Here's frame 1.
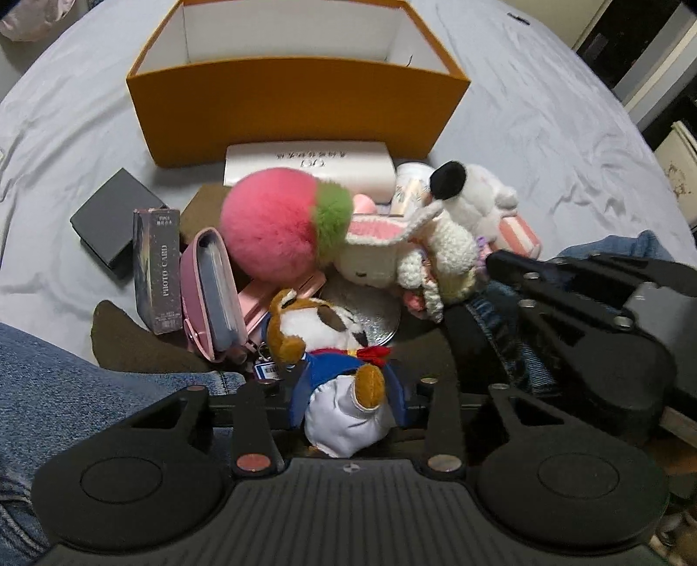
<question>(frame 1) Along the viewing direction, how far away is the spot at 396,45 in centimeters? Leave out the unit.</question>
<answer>34.0</answer>
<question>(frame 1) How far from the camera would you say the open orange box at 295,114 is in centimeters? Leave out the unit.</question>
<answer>24.2</answer>
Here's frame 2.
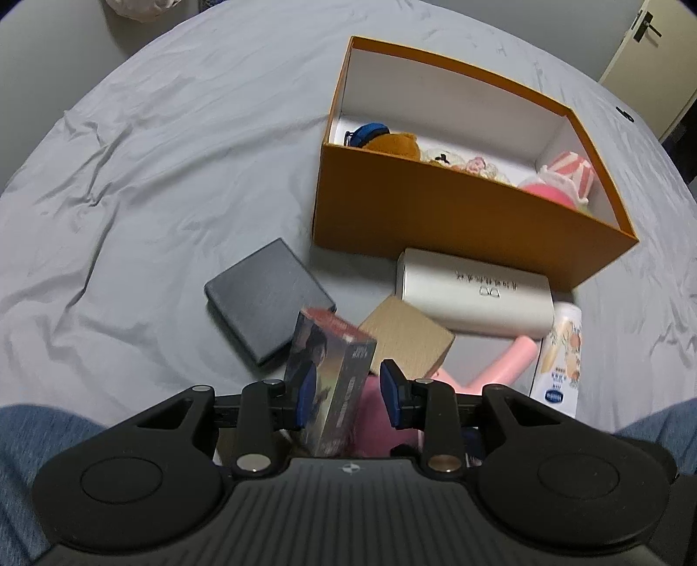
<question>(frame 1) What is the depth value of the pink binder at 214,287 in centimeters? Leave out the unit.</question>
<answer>16.5</answer>
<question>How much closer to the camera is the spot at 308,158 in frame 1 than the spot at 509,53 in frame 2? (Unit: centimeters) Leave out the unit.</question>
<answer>37.5</answer>
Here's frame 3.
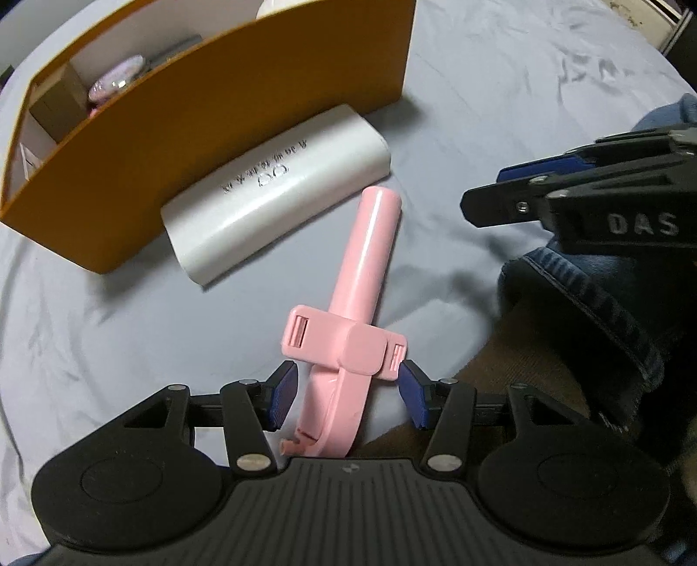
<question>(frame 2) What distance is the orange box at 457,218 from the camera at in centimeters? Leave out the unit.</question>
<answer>22.5</answer>
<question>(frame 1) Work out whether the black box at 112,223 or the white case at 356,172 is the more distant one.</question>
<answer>white case</answer>
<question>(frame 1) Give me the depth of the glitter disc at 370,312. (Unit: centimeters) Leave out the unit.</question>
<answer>24.5</answer>
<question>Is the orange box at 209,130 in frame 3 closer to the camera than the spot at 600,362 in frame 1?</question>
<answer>no</answer>
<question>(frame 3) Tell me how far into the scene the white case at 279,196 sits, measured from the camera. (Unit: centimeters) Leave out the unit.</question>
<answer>18.4</answer>
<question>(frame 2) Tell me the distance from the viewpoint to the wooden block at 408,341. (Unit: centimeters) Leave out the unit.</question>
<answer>20.9</answer>
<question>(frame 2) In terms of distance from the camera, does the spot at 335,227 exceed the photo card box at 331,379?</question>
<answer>yes</answer>
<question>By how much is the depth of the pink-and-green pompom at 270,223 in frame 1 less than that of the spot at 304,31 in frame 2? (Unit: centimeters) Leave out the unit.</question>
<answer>30.7</answer>
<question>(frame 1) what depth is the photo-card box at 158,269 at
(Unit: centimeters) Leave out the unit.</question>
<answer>18.3</answer>
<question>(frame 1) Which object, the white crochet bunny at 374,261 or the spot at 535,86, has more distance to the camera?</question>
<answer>spot at 535,86</answer>
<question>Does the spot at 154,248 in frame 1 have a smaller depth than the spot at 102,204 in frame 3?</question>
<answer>no</answer>
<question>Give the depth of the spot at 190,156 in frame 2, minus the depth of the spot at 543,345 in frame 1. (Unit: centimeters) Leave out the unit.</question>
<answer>14.0</answer>
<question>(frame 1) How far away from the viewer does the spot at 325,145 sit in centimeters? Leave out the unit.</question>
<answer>27.6</answer>
